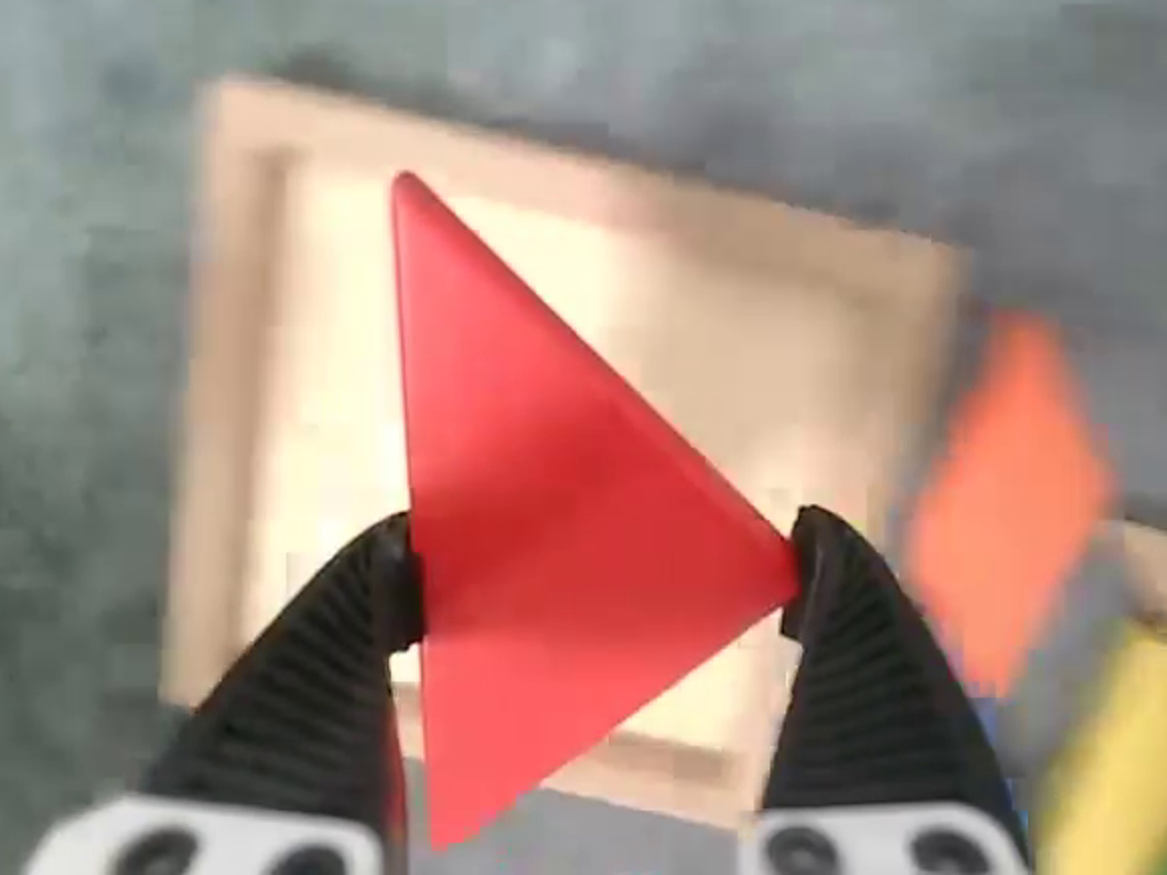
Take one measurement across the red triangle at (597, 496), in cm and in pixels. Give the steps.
Actual span ~ 3.9 cm
Edge pixels: (412, 509), (729, 487)
Span in pixels = sqrt((729 - 412)**2 + (509 - 487)**2) = 318 px
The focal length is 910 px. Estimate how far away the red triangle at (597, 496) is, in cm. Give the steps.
Distance from the camera = focal length * actual span / span in pixels = 910 * 3.9 / 318 = 11.2 cm
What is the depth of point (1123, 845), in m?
0.191
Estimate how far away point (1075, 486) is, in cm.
16.6
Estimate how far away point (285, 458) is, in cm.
17.8
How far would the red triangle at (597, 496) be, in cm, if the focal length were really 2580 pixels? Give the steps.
Distance from the camera = focal length * actual span / span in pixels = 2580 * 3.9 / 318 = 31.6 cm
